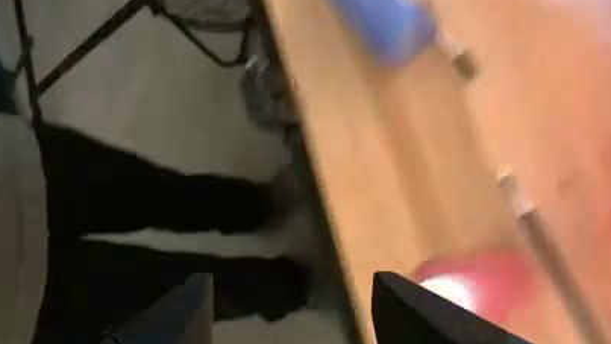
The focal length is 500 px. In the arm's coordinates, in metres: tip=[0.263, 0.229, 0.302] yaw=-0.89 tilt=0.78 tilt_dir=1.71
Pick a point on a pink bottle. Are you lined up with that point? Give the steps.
Pink bottle: at (463, 287)
Where the gripper would land if it went straight down: (555, 244)
Offset right in the picture ≈ -0.018 m
Offset up in the picture ≈ -0.016 m
Picture right, in the arm's axes = (cos(yaw), sin(yaw)) = (cos(-0.89), sin(-0.89)) = (0.629, -0.777)
Picture up, in the arm's axes = (-sin(yaw), cos(yaw)) = (0.777, 0.629)
Move = offset right · picture right + offset up · picture up = -0.018 · (0.629, -0.777) + (-0.016) · (0.777, 0.629) = (-0.024, 0.004) m
New position = tip + move = (0.263, 0.229) + (-0.024, 0.004) = (0.239, 0.233) m
Distance to move = √((-0.024)² + 0.004²) = 0.024 m
Lined up (within 0.02 m)? 0.024 ≥ 0.02, so no
